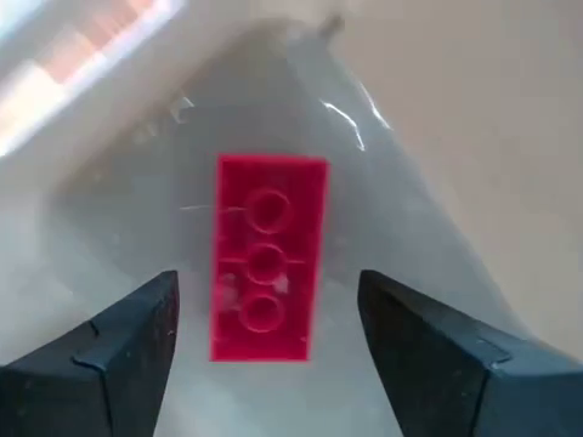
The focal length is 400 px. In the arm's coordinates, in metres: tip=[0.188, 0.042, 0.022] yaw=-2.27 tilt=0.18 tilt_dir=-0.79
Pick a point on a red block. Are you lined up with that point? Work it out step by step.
Red block: at (270, 186)
Spot straight below the gripper: (270, 282)
Gap right in the image ≈ -0.001 m
Gap up in the image ≈ 0.027 m
Image right, in the arm's axes = (cos(yaw), sin(yaw)) = (cos(-2.27), sin(-2.27)) = (-0.644, -0.765)
Image up, in the arm's axes = (-sin(yaw), cos(yaw)) = (0.765, -0.644)
Move = gap right × image right + gap up × image up = -0.001 × (-0.644, -0.765) + 0.027 × (0.765, -0.644) = (0.021, -0.017) m
Goal = tip + move = (0.188, 0.042) + (0.021, -0.017) = (0.209, 0.025) m
Distance to move = √(0.021² + (-0.017)²) = 0.027 m
Lined up (within 0.02 m)? 0.027 ≥ 0.02, so no
